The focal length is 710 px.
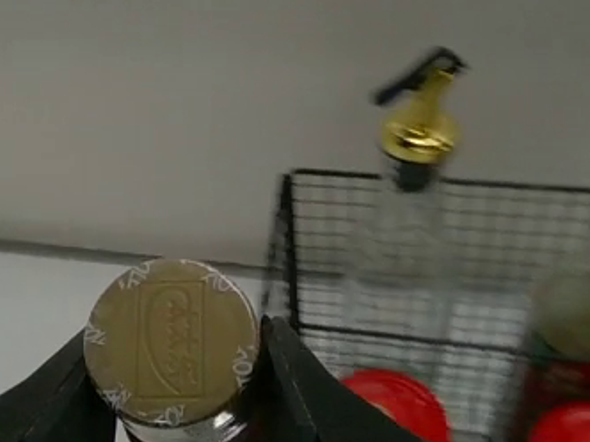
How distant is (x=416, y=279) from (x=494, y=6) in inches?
9.53

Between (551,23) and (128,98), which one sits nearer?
(551,23)

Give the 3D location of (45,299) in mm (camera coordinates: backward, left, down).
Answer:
(-660, 243, 76)

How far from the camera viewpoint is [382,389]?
36.4cm

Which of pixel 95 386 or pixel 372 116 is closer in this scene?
pixel 95 386

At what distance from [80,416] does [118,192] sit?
1.918ft

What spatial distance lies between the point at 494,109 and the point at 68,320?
0.41 m

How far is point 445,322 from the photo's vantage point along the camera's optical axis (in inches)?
14.93

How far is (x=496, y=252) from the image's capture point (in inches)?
25.35

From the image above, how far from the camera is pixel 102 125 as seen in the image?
24.37 inches

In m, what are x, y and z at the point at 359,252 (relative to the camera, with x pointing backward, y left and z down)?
(-0.364, -0.032, 0.017)

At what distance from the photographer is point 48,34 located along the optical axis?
56.8 centimetres

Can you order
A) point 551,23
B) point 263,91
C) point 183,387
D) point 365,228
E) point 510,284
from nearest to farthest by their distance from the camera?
point 183,387 → point 365,228 → point 551,23 → point 263,91 → point 510,284

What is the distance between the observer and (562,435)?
346 millimetres

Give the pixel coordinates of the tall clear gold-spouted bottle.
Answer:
[420,125]

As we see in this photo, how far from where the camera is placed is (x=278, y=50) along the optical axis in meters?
0.55

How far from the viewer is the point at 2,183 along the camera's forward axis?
0.69 meters

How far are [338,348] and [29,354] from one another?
13.73 inches
